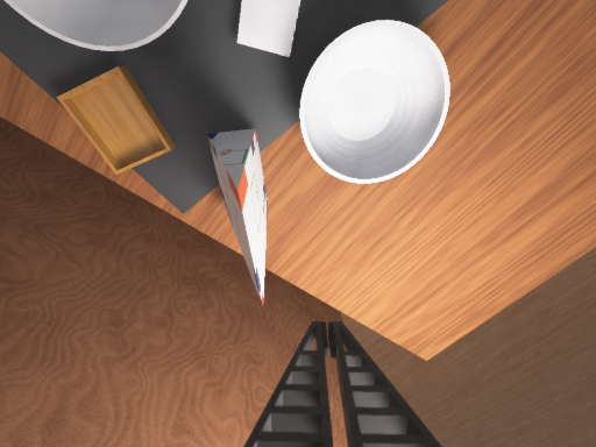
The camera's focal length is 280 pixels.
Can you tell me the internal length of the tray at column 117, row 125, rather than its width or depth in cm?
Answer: 6.6 centimetres
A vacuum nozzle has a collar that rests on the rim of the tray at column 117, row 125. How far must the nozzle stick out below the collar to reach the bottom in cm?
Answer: 1.1 centimetres
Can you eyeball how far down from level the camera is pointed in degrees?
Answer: 60°
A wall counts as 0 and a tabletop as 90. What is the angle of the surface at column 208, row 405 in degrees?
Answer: 0°
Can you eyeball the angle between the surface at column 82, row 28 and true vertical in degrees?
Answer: 40°
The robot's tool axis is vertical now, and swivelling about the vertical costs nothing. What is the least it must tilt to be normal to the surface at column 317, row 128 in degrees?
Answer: 52°
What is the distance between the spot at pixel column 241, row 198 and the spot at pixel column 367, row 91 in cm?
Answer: 18.2 centimetres
